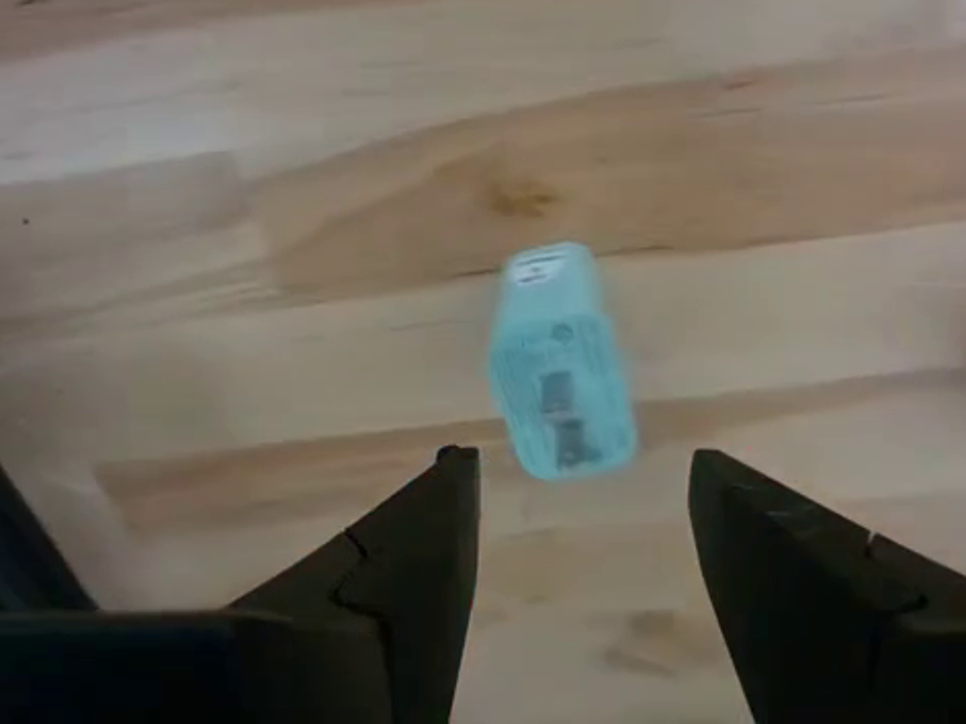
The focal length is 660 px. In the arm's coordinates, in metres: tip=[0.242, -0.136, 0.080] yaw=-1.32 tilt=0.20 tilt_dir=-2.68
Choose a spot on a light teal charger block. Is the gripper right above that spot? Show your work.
Light teal charger block: at (555, 358)
Where the gripper would land: (566, 349)
Offset right in the picture ≈ -0.003 m
Offset up in the picture ≈ -0.002 m
Picture right, in the arm's axes = (cos(yaw), sin(yaw)) = (cos(-1.32), sin(-1.32)) = (0.248, -0.969)
Picture up, in the arm's axes = (-sin(yaw), cos(yaw)) = (0.969, 0.248)
Move = offset right * picture right + offset up * picture up = -0.003 * (0.248, -0.969) + (-0.002) * (0.969, 0.248) = (-0.003, 0.002) m
Target = tip + move = (0.242, -0.136) + (-0.003, 0.002) = (0.239, -0.134) m
Length of the move = sqrt((-0.003)^2 + 0.002^2) = 0.004 m
Lined up (within 0.02 m)? 0.004 < 0.02, so yes
